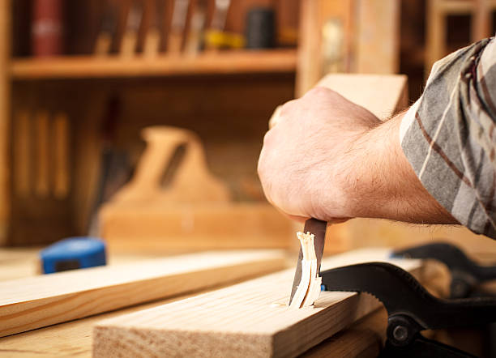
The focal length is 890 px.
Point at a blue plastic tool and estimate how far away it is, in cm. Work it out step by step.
Position in the image: (73, 254)
Edge pixels: (41, 260), (104, 249)
Apparent size = sqrt((104 - 41)**2 + (260 - 249)**2) = 64 px
True size ~ 8.1 cm
Depth = focal length * true size / apparent size = 890 * 8.1 / 64 = 112.6 cm
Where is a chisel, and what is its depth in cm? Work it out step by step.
Position in the image: (308, 228)
Edge pixels: (280, 106), (290, 304)
Apparent size = sqrt((290 - 280)**2 + (304 - 106)**2) = 198 px
True size ~ 19.6 cm
Depth = focal length * true size / apparent size = 890 * 19.6 / 198 = 88.1 cm
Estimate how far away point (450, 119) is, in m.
0.751
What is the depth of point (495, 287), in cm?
143.5
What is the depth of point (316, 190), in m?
0.868
